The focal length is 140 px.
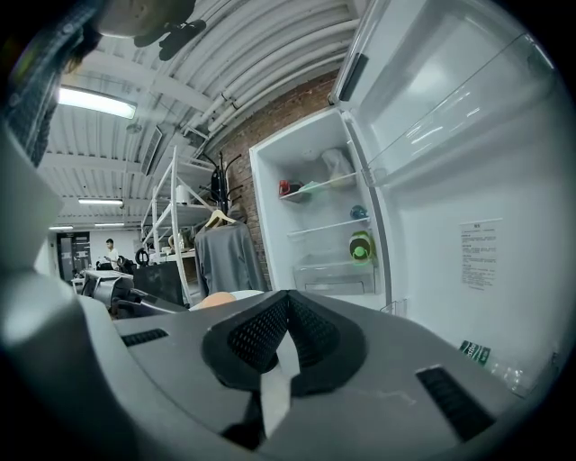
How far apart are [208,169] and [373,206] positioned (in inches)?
61.05

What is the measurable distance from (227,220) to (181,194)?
0.641 meters

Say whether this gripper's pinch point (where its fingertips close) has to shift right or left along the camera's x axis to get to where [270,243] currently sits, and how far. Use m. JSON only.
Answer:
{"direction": "left", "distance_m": 0.072}

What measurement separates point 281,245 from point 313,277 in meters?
0.215

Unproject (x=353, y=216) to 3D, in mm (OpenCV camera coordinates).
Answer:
(313, -53, 628)

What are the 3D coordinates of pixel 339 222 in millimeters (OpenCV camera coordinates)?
(323, -29, 838)

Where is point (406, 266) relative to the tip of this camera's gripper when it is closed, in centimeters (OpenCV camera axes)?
(27.1, 3.6, 13.9)

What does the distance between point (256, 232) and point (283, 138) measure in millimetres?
950

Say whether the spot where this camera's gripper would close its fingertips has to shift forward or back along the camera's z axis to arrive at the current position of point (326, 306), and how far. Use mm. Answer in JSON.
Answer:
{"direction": "back", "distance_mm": 28}

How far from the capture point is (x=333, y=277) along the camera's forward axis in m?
0.566

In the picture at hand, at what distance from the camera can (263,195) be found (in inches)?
23.50

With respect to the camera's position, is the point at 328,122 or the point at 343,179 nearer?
the point at 328,122

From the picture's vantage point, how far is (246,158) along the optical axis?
136.8 cm

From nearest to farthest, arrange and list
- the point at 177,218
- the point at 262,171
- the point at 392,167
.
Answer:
the point at 392,167
the point at 262,171
the point at 177,218

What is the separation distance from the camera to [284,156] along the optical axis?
2.193 feet

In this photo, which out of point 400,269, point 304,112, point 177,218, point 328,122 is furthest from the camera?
point 177,218

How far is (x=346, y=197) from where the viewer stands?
808 millimetres

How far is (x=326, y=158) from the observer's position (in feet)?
2.189

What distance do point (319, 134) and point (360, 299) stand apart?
727 millimetres

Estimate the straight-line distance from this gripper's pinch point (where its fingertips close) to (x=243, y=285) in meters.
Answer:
0.793

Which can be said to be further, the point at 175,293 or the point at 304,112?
the point at 304,112

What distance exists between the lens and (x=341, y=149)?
24.90 inches

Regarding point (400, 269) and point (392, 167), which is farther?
point (400, 269)

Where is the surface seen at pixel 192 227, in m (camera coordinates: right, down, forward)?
(-1.496, -0.001, 1.853)

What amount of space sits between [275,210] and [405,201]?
531mm

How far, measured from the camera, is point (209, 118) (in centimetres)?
129.1

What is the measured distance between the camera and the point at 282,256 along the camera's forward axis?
0.634 m
